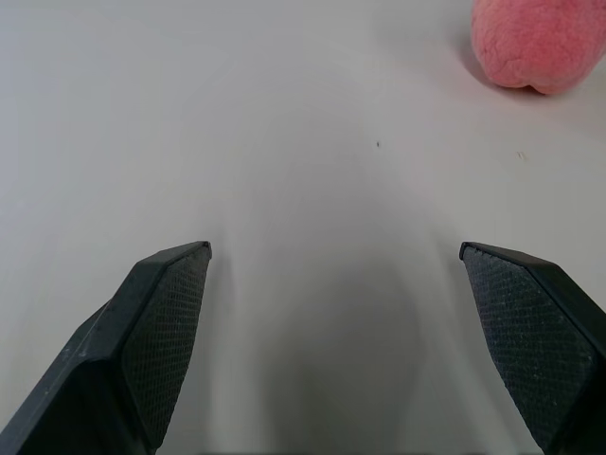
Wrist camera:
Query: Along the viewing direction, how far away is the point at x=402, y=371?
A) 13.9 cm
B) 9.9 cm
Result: B)
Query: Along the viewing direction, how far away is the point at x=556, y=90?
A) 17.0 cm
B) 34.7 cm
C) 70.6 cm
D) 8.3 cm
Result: A)
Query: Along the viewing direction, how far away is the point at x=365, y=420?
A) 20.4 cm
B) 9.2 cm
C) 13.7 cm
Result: B)
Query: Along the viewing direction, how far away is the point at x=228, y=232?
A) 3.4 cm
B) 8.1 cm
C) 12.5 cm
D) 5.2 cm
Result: C)
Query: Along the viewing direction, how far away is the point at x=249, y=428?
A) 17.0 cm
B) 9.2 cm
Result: B)
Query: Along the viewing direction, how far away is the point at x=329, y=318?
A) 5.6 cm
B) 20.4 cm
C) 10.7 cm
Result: C)
